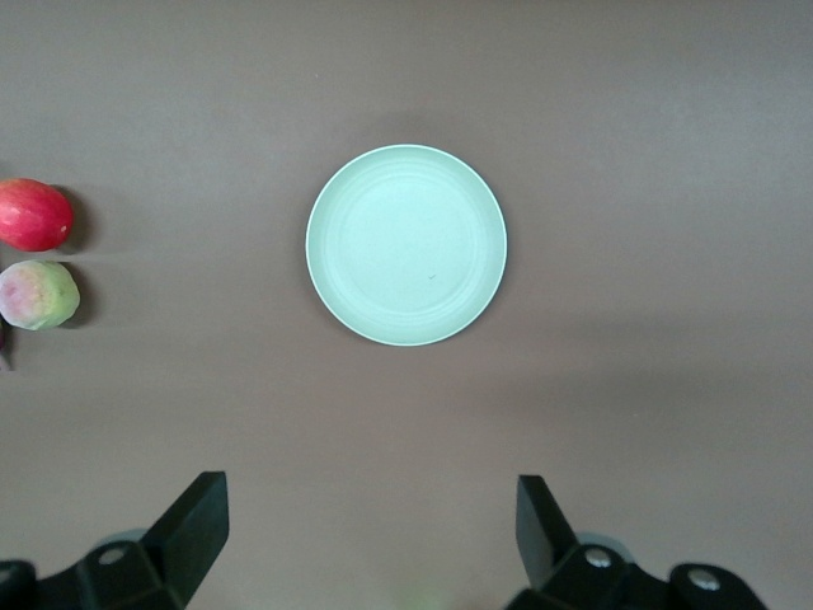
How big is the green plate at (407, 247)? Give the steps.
Actual size ≈ 22.8 cm
Edges: (305, 245), (507, 245)
Size in pixels = 507 − 305 = 202 px
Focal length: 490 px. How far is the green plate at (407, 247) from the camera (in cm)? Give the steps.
Distance = focal length × actual size / size in pixels = 490 × 22.8 / 202 = 55.3 cm
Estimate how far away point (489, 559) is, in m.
0.65
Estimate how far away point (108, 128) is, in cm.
55.8
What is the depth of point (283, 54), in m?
0.54
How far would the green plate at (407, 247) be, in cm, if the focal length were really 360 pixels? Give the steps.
Distance = focal length × actual size / size in pixels = 360 × 22.8 / 202 = 40.6 cm
